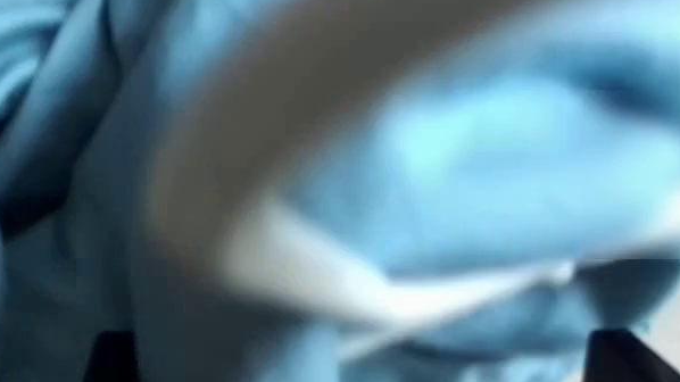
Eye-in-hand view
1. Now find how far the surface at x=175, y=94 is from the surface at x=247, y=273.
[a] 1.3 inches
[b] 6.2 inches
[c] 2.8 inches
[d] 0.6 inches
a
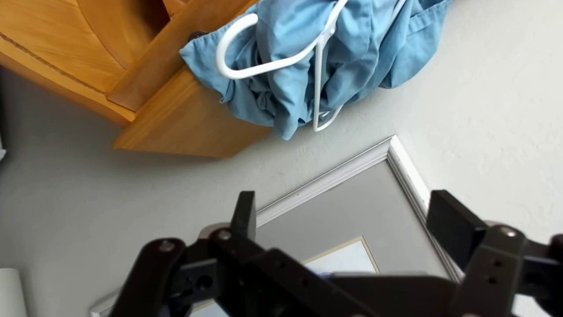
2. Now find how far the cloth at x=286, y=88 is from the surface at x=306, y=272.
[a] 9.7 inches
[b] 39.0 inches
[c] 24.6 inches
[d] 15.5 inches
a
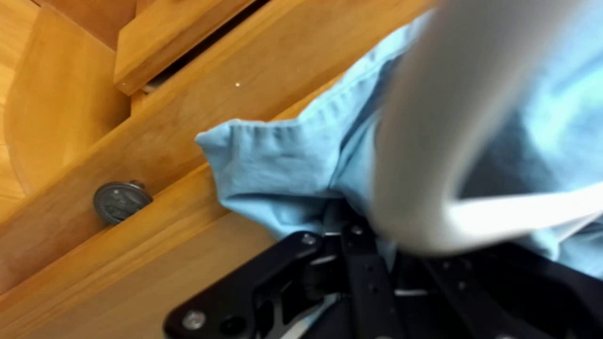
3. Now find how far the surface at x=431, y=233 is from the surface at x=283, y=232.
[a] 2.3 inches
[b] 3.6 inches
a
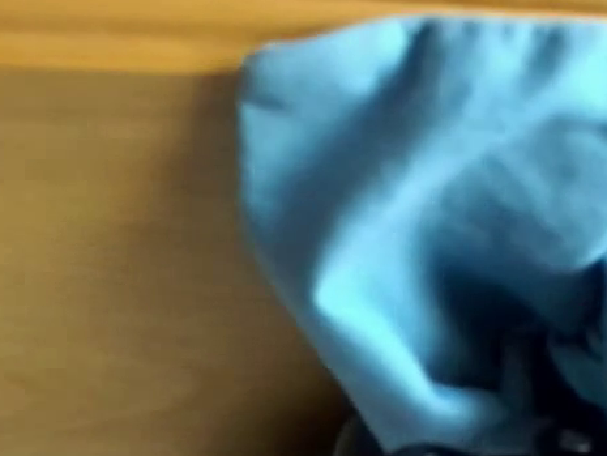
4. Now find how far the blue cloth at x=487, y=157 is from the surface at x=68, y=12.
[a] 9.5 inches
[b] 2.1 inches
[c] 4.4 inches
b
